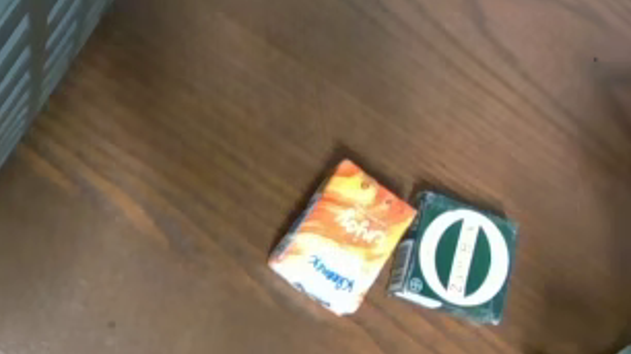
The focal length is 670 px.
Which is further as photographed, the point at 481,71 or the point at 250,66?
the point at 481,71

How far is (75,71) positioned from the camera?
378mm

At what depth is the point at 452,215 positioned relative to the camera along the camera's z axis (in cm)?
41.2

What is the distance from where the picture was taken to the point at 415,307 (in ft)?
1.37

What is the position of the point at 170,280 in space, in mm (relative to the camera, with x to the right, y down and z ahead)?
(-82, 58, 368)

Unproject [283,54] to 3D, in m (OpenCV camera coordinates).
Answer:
(-0.022, -0.075, 0.426)

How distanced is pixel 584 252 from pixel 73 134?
331 mm

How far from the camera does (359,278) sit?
37.5cm

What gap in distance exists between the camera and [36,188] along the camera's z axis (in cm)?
35.4

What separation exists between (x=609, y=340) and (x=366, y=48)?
0.24 metres

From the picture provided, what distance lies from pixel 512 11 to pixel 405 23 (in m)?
0.08

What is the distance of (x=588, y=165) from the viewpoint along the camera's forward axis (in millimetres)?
484

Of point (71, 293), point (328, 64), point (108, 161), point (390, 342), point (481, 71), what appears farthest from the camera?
point (481, 71)

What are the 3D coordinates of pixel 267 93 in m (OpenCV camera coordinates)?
(-0.031, -0.050, 0.416)

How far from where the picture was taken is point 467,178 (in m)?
0.45

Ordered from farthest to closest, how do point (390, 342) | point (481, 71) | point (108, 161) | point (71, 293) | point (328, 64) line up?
1. point (481, 71)
2. point (328, 64)
3. point (390, 342)
4. point (108, 161)
5. point (71, 293)

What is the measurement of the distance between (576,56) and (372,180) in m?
0.19

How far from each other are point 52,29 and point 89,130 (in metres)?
0.15

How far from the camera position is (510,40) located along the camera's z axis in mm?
485

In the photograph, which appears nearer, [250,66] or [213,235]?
[213,235]

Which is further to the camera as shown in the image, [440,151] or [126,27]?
[440,151]

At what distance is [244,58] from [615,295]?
11.14 inches

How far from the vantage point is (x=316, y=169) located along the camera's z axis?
16.35 inches
